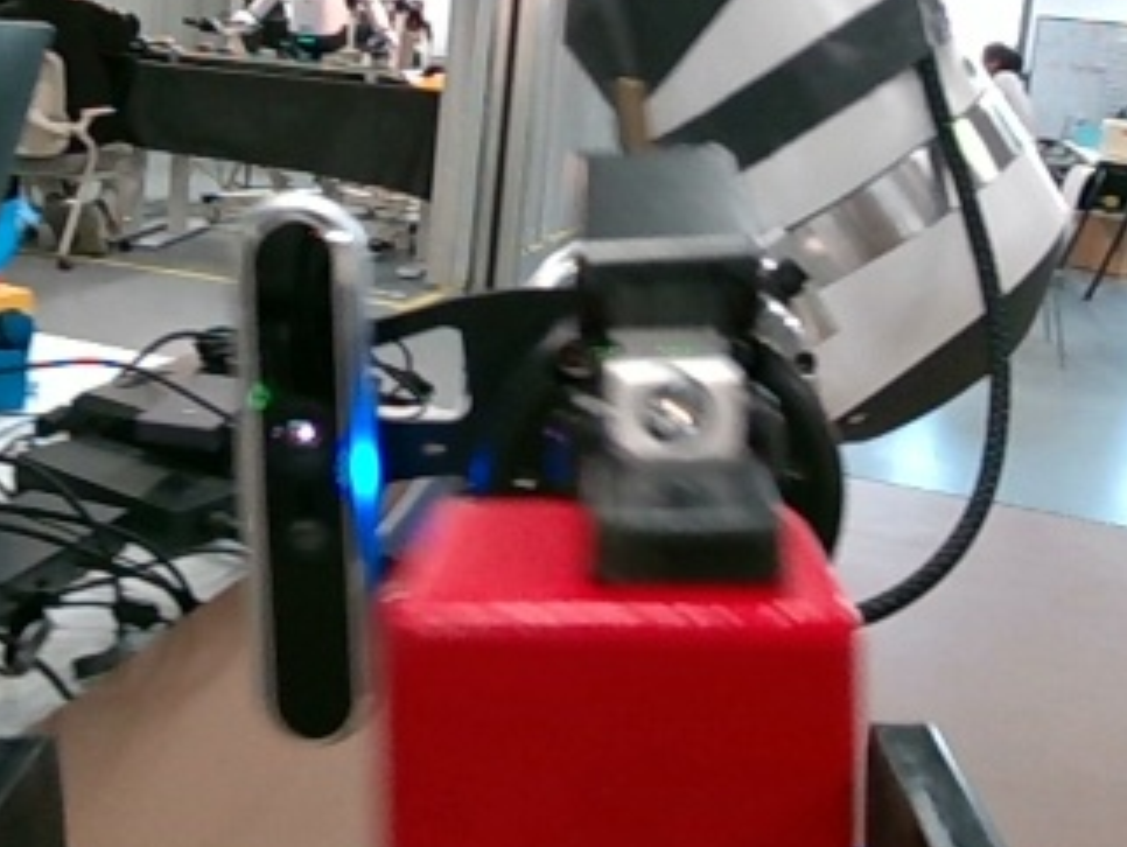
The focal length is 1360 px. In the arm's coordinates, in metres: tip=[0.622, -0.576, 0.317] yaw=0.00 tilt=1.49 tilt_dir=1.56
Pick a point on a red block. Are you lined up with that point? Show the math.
Red block: pixel (621, 761)
Spot straight below the gripper: (472, 755)
Offset right in the image ≈ 0.017 m
Offset up in the image ≈ -0.016 m
Image right, in the arm's axes = (cos(yaw), sin(yaw)) = (cos(0.00), sin(0.00)) = (1.000, 0.000)
Image up, in the arm's axes = (-sin(yaw), cos(yaw)) = (0.000, 1.000)
Move = offset right · image right + offset up · image up = 0.017 · (1.000, 0.000) + (-0.016) · (0.000, 1.000) = (0.017, -0.016) m
Goal = tip + move = (0.622, -0.576) + (0.017, -0.016) = (0.639, -0.592) m
Distance to move = √(0.017² + (-0.016)²) = 0.023 m
Lined up (within 0.02 m)? 0.023 ≥ 0.02, so no
